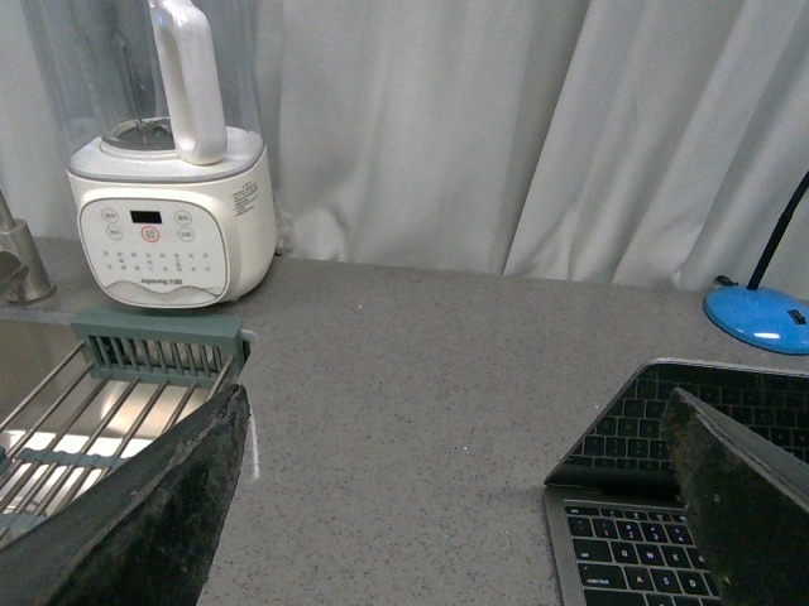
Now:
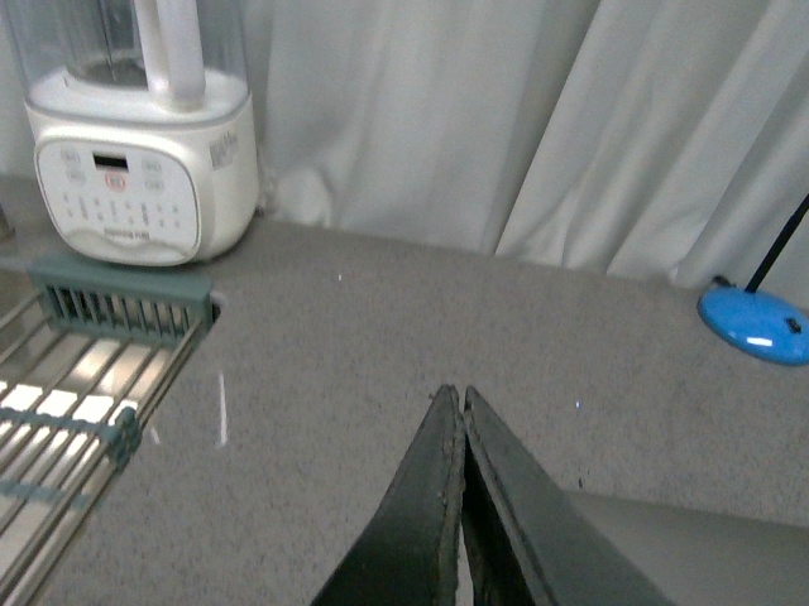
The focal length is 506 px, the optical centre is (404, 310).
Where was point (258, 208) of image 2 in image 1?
[277, 249]
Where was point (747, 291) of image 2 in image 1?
[749, 288]
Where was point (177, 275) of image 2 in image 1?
[209, 316]
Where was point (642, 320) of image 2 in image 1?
[651, 324]
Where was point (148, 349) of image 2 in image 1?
[185, 388]
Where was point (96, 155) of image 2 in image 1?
[133, 212]
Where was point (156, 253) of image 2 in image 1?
[188, 296]
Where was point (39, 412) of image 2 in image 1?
[90, 453]
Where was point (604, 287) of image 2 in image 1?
[611, 296]
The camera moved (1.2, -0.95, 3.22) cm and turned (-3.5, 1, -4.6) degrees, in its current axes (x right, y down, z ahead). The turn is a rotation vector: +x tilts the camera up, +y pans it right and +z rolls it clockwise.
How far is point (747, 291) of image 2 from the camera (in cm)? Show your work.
Match in image 1: (749, 288)
Lens distortion: small
Without the rotation = (749, 288) rotated by (3.5, -1, 4.6) degrees = (739, 285)
Parallax in x = 739 - 747 = -8 px, too small to triangulate
Depth: about 65.7 cm
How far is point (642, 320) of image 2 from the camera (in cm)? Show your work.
Match in image 1: (651, 324)
Lens distortion: small
Without the rotation = (651, 324) rotated by (3.5, -1, 4.6) degrees = (639, 312)
Parallax in y = 312 - 320 = -8 px, too small to triangulate
Depth: about 63.0 cm
